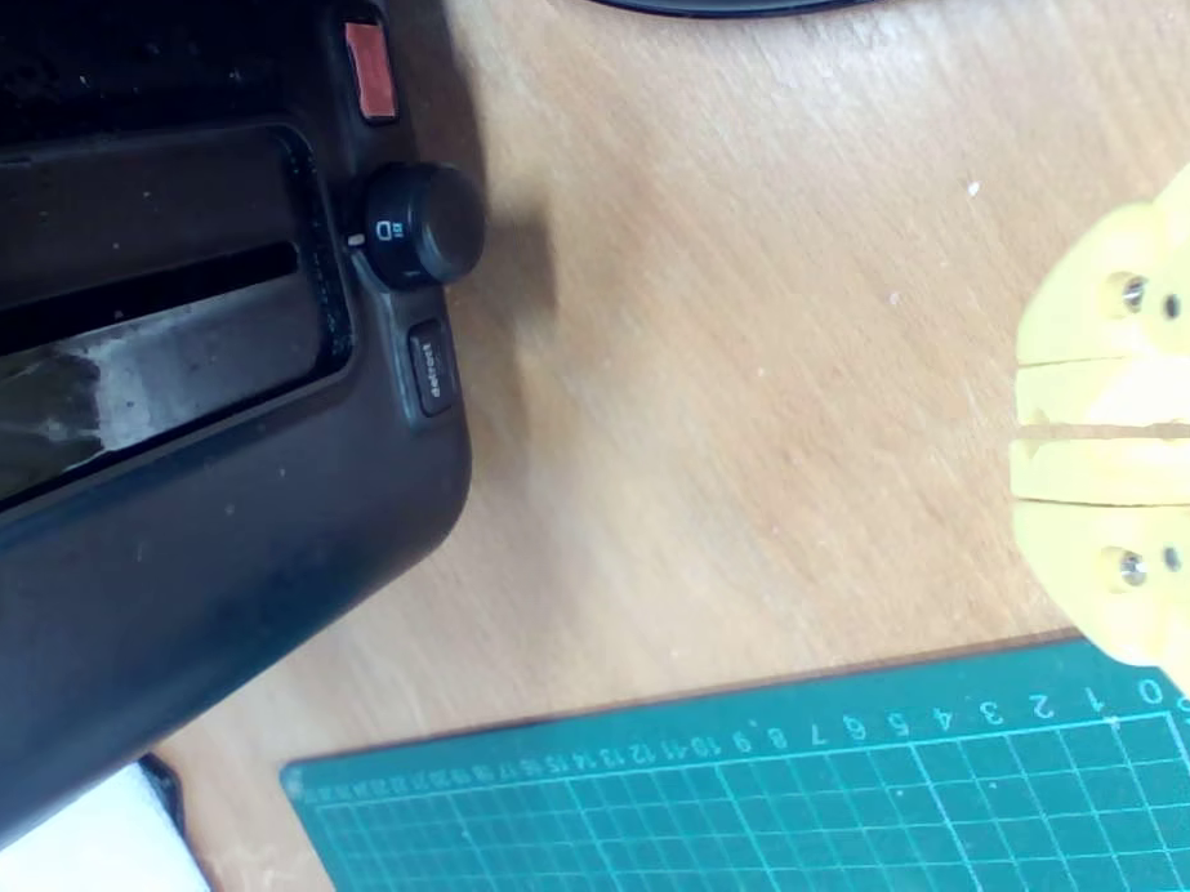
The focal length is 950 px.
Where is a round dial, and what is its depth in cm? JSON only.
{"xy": [419, 224], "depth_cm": 28.0}
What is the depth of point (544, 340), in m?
0.346
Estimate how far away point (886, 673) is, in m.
0.308
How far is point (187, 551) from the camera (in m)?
0.242
